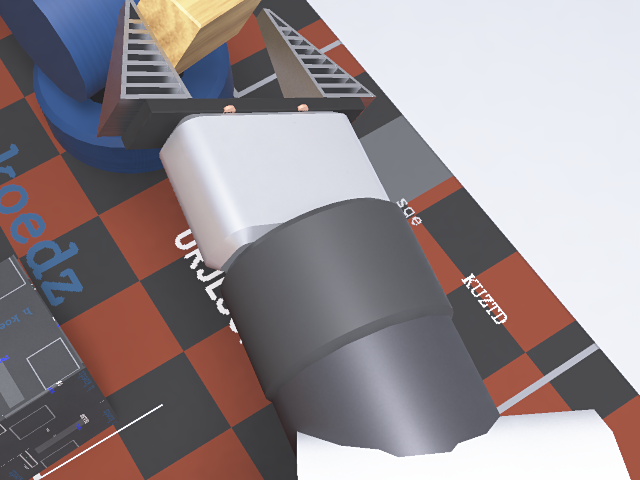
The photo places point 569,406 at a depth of 52.2 cm.
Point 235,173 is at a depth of 34.4 cm.
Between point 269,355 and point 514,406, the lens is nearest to point 269,355.
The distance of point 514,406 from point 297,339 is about 23.5 cm.
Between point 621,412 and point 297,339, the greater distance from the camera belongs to point 621,412.
